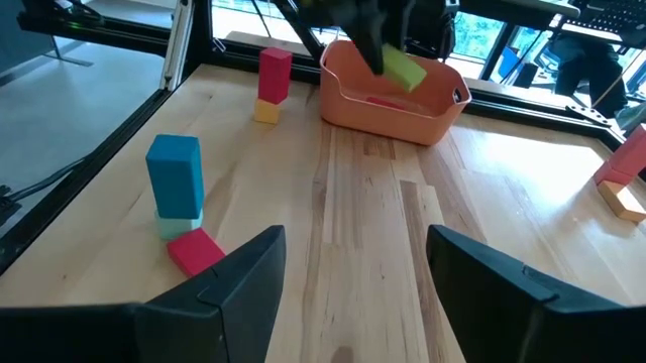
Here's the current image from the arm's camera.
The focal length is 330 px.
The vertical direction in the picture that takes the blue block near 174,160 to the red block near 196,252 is down.
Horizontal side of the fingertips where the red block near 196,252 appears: left
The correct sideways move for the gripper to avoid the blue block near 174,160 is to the right.
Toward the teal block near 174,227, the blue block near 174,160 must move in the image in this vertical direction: down.
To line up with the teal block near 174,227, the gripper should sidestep left.
